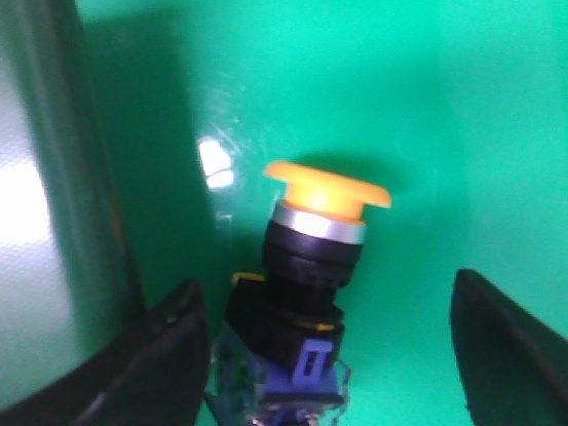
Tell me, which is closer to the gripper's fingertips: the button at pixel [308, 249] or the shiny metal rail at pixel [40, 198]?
button
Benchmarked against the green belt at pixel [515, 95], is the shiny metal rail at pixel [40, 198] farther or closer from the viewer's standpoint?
closer
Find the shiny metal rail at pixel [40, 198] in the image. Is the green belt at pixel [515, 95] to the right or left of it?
right
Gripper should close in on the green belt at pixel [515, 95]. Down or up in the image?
up
